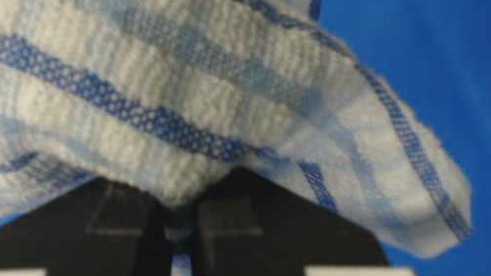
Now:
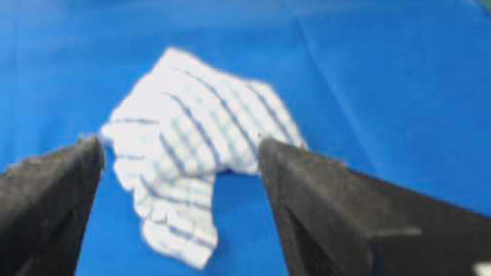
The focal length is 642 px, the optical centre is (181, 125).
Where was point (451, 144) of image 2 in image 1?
out of view
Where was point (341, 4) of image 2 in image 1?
out of view
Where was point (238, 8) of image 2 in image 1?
out of view
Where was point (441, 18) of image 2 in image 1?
out of view
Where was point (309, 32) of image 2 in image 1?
out of view
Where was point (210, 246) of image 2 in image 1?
out of view
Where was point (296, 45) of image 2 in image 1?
out of view
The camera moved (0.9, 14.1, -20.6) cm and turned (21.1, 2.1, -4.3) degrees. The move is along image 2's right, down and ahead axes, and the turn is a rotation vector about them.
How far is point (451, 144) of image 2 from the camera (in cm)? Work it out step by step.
Same point in image 1: out of view, so can't triangulate
Depth ≈ 51.4 cm
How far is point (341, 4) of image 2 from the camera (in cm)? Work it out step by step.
Same point in image 1: out of view, so can't triangulate
Depth ≈ 69.0 cm
